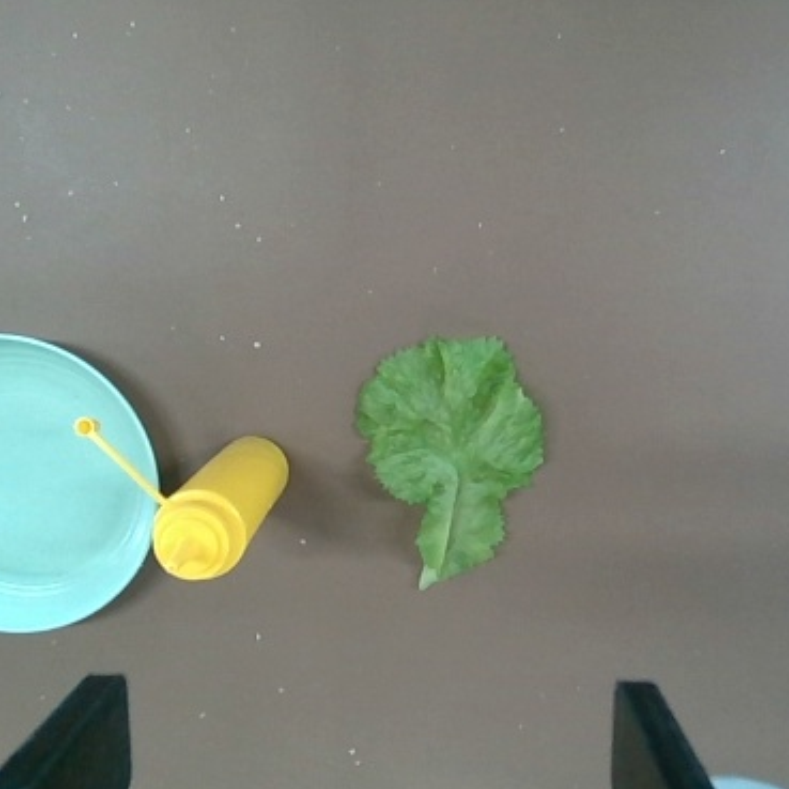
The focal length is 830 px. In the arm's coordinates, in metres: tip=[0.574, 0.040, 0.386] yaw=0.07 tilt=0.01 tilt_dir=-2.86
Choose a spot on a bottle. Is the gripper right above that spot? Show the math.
Bottle: pixel (206, 524)
Going straight down, the gripper lands at: (418, 422)
Error right in the image ≈ -0.101 m
Error up in the image ≈ -0.029 m
Image right, in the arm's axes = (cos(yaw), sin(yaw)) = (cos(0.07), sin(0.07)) = (0.998, 0.070)
Image up, in the arm's axes = (-sin(yaw), cos(yaw)) = (-0.070, 0.998)
Move = error right · image right + error up · image up = -0.101 · (0.998, 0.070) + (-0.029) · (-0.070, 0.998) = (-0.099, -0.036) m
Target = tip + move = (0.574, 0.040) + (-0.099, -0.036) = (0.475, 0.004) m
Length of the move = √((-0.099)² + (-0.036)²) = 0.105 m
Lined up (within 0.02 m)? 0.105 ≥ 0.02, so no
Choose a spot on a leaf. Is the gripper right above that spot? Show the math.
Leaf: pixel (450, 422)
Going straight down, the gripper lands at: (418, 422)
Error right in the image ≈ 0.021 m
Error up in the image ≈ 0.000 m
Image right, in the arm's axes = (cos(yaw), sin(yaw)) = (cos(0.07), sin(0.07)) = (0.998, 0.070)
Image up, in the arm's axes = (-sin(yaw), cos(yaw)) = (-0.070, 0.998)
Move = error right · image right + error up · image up = 0.021 · (0.998, 0.070) + 0.000 · (-0.070, 0.998) = (0.021, 0.001) m
Target = tip + move = (0.574, 0.040) + (0.021, 0.001) = (0.595, 0.041) m
Length of the move = √(0.021² + 0.001²) = 0.021 m
Lined up (within 0.02 m)? 0.021 ≥ 0.02, so no
